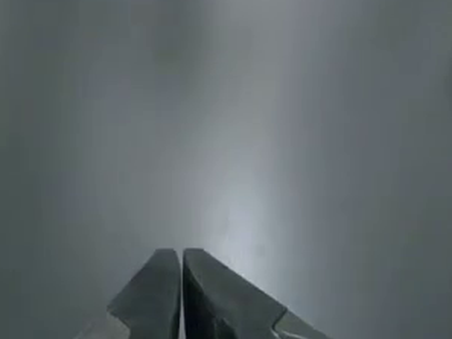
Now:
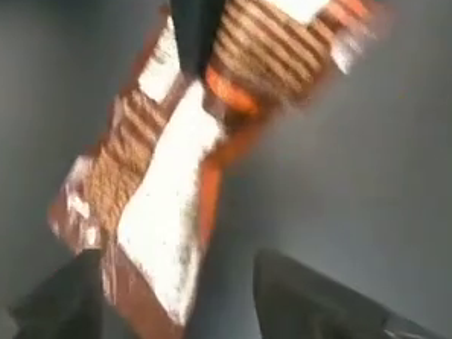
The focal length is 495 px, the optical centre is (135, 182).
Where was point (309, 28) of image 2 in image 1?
moved
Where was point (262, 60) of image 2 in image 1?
moved
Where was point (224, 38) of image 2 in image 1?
out of view
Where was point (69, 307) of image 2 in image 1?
on the gripper
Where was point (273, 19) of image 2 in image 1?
out of view
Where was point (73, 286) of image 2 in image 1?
on the gripper
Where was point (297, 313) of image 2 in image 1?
on the gripper
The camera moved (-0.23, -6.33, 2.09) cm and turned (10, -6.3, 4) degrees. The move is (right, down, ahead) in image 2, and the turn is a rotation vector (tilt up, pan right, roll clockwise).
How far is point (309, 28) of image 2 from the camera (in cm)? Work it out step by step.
In image 1: it moved, so can't triangulate
Depth: about 10.9 cm
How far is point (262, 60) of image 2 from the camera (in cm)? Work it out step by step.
In image 1: it moved, so can't triangulate
Depth: about 11.3 cm
